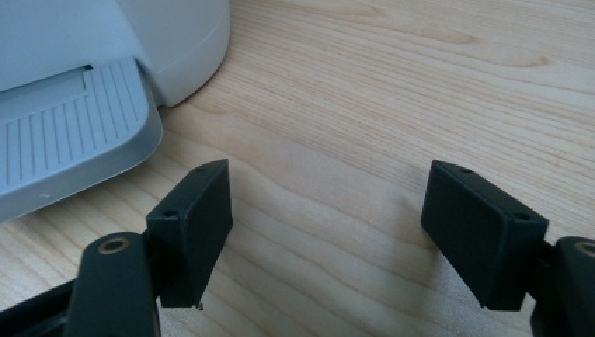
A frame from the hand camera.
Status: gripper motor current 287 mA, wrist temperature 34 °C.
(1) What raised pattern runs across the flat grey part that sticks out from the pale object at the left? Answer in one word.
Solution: ridges
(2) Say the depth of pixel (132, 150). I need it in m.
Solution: 0.090 metres or so.
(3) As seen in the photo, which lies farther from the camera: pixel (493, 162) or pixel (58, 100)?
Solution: Pixel (493, 162), by depth.
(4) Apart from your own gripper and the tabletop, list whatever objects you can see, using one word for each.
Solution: machine
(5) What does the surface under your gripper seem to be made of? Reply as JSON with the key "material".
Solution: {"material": "wood"}
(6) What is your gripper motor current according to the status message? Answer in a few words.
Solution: It is 287 mA.
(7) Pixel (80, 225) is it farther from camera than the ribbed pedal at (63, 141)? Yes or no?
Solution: yes
